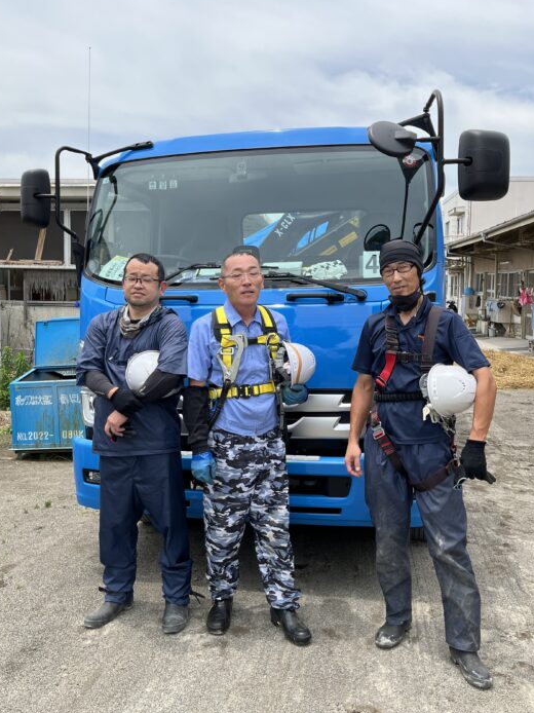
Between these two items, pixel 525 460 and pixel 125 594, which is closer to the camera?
pixel 125 594

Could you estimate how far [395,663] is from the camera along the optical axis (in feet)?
9.74

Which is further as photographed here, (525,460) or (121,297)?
(525,460)

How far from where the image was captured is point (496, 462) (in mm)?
6578

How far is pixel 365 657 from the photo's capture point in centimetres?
302

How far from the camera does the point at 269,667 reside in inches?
116

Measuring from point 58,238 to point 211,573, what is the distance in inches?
546

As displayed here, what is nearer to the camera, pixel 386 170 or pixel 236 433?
pixel 236 433

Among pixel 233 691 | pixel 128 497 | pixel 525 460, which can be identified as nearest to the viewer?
pixel 233 691

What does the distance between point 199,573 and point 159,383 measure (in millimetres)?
1542

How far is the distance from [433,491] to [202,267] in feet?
5.90

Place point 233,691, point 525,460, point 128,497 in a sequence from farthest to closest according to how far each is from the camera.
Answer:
point 525,460 > point 128,497 > point 233,691

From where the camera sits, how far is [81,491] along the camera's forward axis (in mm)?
3793

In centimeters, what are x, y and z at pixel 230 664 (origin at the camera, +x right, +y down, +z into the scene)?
(-17, 142, 298)

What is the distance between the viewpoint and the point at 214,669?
2.94 m

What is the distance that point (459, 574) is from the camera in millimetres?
2886

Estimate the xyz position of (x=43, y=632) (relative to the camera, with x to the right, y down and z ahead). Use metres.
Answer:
(-1.14, 1.41, 3.29)

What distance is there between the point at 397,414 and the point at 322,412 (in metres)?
0.54

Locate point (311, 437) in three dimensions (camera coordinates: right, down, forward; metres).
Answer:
(0.24, 0.43, 3.43)

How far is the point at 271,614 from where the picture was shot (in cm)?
337

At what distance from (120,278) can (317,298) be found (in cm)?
120

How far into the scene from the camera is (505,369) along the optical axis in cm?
1378

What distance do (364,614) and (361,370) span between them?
1.37m
